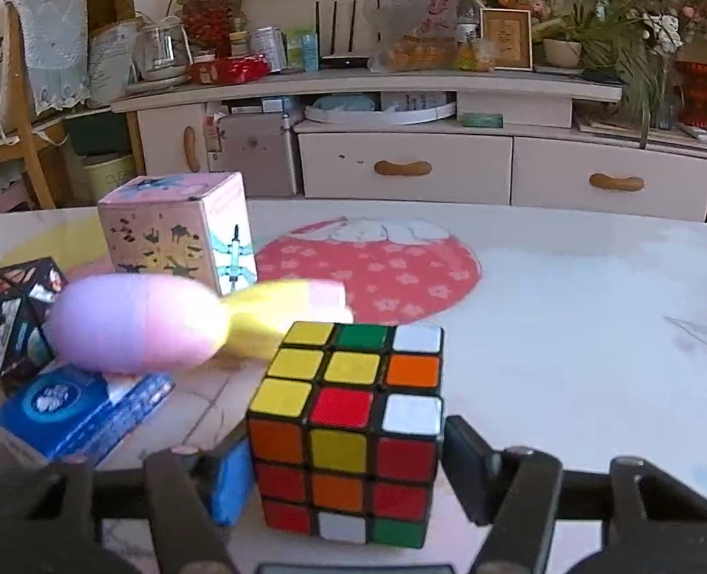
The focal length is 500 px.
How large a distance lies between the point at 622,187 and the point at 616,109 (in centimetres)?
20.2

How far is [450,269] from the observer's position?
0.954 ft

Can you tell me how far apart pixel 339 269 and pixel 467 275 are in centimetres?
7.5

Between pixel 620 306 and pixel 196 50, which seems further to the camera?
pixel 196 50

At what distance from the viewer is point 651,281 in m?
0.262

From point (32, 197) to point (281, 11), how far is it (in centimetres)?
131.2

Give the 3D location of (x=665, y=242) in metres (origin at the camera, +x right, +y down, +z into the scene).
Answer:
(0.218, -0.033, 0.303)

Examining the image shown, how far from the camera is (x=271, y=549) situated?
132mm

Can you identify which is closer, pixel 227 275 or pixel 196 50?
pixel 227 275

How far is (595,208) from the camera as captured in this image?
44.42 inches

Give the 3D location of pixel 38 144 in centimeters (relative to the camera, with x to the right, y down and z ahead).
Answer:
(-103.8, -48.4, 138.1)

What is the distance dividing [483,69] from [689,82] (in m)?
0.598

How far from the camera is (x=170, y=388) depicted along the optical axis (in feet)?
0.696

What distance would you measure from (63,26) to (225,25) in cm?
57.4

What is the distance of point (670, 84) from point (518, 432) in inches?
52.41

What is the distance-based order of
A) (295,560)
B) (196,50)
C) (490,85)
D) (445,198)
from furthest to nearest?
(196,50) > (445,198) > (490,85) > (295,560)

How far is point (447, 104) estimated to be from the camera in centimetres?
118.0

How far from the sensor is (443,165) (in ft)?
3.889

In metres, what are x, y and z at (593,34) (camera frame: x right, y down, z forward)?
(0.618, -0.663, 1.078)

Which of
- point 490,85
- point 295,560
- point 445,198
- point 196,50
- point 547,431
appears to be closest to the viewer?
point 295,560

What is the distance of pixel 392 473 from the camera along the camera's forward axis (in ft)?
0.355

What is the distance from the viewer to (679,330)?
219 millimetres

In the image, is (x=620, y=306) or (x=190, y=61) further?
(x=190, y=61)
